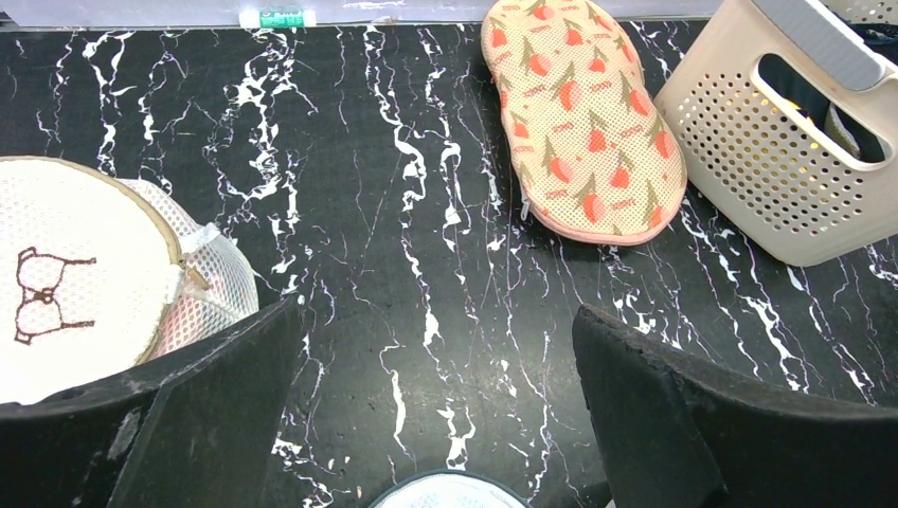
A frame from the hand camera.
The lateral offset of the cream slotted plastic basket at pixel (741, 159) from the gripper fingertips is two hundred seventy-three millimetres right.
The along-axis distance from the fingertips to the cream slotted plastic basket works out to two hundred fifty-three millimetres.
